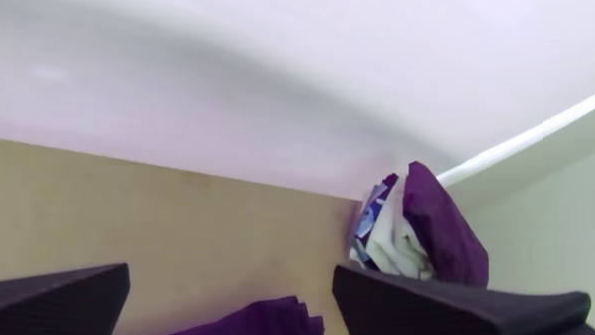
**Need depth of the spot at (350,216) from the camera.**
694mm.

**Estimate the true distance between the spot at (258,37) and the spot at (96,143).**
311mm.

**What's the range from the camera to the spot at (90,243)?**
324mm.

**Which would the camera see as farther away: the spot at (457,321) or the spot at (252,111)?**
The spot at (252,111).

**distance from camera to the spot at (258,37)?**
407mm.

